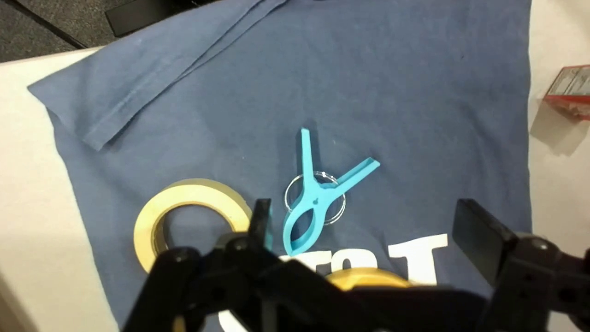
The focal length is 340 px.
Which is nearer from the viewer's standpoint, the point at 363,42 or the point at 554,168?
the point at 363,42

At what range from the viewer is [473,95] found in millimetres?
319

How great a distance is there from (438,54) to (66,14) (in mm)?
1133

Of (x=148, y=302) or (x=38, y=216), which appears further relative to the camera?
(x=38, y=216)

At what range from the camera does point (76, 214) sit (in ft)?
1.13

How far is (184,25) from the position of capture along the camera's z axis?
0.975 feet

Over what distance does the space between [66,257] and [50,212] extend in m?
0.05

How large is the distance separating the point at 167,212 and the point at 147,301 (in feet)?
0.88

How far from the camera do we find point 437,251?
0.36 m

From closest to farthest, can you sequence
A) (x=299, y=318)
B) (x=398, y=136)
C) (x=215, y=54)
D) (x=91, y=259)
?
(x=299, y=318) < (x=215, y=54) < (x=398, y=136) < (x=91, y=259)

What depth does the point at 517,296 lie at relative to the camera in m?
0.08

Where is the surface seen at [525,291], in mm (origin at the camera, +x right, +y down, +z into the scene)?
(58, 31, 86)

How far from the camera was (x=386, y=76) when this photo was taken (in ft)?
1.03

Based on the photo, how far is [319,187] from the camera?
31.9 centimetres

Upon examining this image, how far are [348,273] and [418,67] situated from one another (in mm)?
216

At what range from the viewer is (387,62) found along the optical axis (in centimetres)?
31.2

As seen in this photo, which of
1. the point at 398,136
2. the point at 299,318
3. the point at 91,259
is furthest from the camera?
the point at 91,259

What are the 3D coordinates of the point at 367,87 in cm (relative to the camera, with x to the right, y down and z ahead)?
(6.7, -7.4, 31.7)

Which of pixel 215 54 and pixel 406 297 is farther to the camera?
pixel 215 54

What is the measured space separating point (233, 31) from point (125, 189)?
0.610ft

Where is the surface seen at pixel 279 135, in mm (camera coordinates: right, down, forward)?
(-17, -31, 326)

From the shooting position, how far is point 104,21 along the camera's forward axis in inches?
39.76

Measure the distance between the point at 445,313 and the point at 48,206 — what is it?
0.39 m
